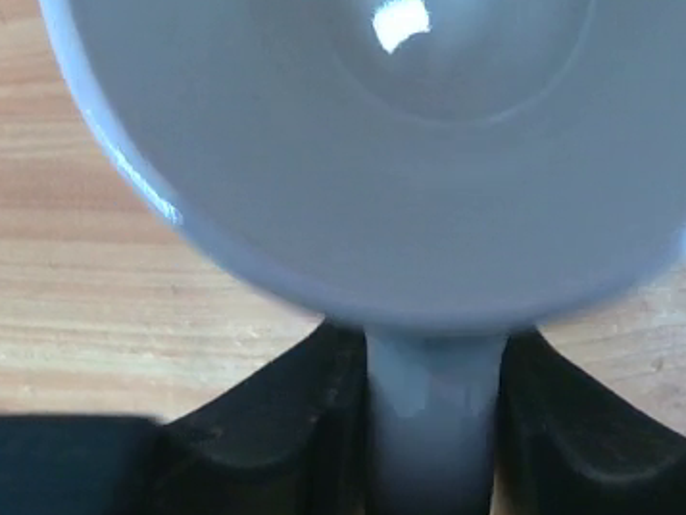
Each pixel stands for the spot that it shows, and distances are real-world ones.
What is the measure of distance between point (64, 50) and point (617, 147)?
0.070 meters

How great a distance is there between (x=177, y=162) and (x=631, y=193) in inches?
2.12

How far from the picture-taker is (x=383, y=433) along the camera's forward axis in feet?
0.348

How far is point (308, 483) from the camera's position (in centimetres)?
7.2

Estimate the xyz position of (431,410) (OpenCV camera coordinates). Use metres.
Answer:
(0.012, 0.021, 0.103)

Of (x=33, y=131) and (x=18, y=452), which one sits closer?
(x=18, y=452)

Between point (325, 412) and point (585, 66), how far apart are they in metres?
0.079

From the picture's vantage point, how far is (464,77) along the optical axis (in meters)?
0.145

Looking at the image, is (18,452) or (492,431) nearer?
(18,452)

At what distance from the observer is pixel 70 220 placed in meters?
0.188

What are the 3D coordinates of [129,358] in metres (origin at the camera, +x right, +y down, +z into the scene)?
(-0.053, 0.025, 0.197)

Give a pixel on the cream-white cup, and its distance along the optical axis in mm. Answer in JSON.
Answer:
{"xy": [446, 10], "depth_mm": 143}

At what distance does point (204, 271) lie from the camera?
0.186m

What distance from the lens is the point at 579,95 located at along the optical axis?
4.83 inches

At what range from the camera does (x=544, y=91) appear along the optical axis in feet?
0.453

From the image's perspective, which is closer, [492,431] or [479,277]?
[479,277]

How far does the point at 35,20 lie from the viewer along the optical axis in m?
0.174
